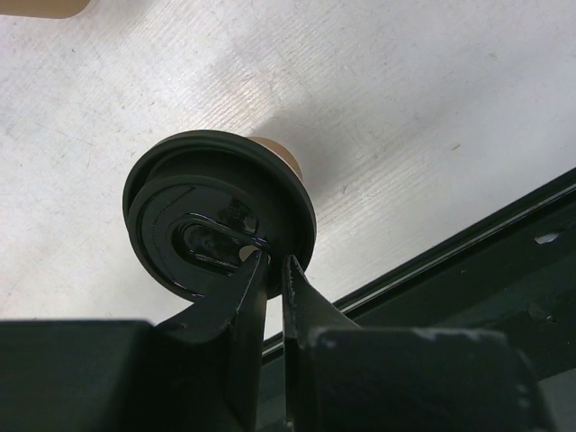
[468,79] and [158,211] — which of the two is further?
[468,79]

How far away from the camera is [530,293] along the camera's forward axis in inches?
10.55

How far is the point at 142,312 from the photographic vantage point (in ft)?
1.06

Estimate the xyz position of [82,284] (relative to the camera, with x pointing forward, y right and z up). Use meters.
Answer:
(0.320, -0.186, -0.059)

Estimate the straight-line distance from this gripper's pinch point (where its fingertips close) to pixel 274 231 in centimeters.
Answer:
1.3

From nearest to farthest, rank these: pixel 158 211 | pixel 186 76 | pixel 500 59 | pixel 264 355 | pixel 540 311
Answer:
pixel 158 211
pixel 500 59
pixel 186 76
pixel 540 311
pixel 264 355

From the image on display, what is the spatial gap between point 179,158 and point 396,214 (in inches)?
6.66

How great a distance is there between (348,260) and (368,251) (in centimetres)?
1.7

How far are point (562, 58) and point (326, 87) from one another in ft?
0.47

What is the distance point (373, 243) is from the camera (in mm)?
271

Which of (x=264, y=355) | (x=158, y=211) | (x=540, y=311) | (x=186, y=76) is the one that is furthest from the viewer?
(x=264, y=355)

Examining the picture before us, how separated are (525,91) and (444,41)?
60mm

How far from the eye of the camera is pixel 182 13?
23.0cm

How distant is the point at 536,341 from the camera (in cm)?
28.1

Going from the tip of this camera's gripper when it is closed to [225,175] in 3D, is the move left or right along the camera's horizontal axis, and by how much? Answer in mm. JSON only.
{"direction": "left", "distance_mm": 19}

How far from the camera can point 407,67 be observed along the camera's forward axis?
0.736ft

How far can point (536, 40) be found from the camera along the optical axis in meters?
0.21

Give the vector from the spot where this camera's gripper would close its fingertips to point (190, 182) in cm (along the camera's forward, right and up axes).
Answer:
(-0.8, -3.3, 3.2)

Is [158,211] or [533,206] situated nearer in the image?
[158,211]

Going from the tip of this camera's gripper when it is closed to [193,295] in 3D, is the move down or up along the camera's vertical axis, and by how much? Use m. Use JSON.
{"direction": "down", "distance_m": 0.021}

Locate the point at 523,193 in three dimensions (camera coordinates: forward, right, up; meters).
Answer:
(0.243, 0.164, 0.019)

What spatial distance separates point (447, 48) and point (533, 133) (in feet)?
0.26

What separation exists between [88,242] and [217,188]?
21.9cm

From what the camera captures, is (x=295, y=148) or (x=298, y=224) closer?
(x=298, y=224)

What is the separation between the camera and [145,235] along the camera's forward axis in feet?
0.53

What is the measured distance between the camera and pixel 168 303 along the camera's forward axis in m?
0.32

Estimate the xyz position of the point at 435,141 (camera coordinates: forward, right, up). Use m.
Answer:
(0.238, 0.101, 0.053)
